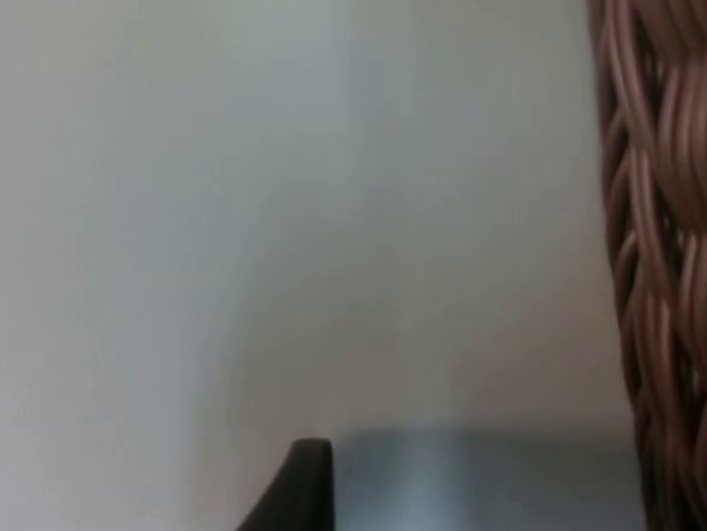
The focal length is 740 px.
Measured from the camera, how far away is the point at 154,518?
0.379ft

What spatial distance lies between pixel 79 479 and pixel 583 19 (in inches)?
4.33

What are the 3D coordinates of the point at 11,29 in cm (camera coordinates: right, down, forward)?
(-4.7, -3.2, 10.4)

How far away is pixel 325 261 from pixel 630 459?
0.070 meters

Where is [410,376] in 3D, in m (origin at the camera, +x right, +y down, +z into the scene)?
(0.010, 0.019, 0.125)

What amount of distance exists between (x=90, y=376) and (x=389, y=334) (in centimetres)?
4.7

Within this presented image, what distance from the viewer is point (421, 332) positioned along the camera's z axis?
0.410 feet

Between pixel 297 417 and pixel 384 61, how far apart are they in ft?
0.193

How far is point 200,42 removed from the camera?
111mm

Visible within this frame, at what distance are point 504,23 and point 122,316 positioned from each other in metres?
0.077

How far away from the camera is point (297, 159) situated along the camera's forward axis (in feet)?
0.381

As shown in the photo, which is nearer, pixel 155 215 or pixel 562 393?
pixel 155 215

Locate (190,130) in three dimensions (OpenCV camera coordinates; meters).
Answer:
(-0.024, -0.020, 0.112)

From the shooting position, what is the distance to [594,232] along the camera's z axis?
132 millimetres

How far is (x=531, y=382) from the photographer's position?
0.132 metres

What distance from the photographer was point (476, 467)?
0.429 ft

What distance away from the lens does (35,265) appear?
107 millimetres

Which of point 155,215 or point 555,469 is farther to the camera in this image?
point 555,469

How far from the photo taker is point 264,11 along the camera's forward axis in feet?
0.370

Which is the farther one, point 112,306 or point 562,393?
point 562,393
